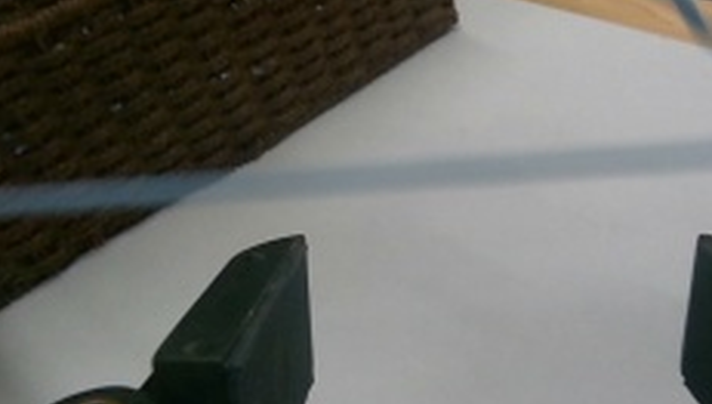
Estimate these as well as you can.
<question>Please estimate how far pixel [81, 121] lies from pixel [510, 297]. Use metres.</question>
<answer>Roughly 0.226 m</answer>
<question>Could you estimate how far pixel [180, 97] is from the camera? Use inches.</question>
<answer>Roughly 14.8 in</answer>
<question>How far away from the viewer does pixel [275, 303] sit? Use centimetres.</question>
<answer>Roughly 8.3 cm</answer>
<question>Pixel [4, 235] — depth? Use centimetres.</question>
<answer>Roughly 34.9 cm</answer>
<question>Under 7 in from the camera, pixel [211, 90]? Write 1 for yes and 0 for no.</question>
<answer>0</answer>
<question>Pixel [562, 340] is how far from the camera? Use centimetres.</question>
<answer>Roughly 26.8 cm</answer>
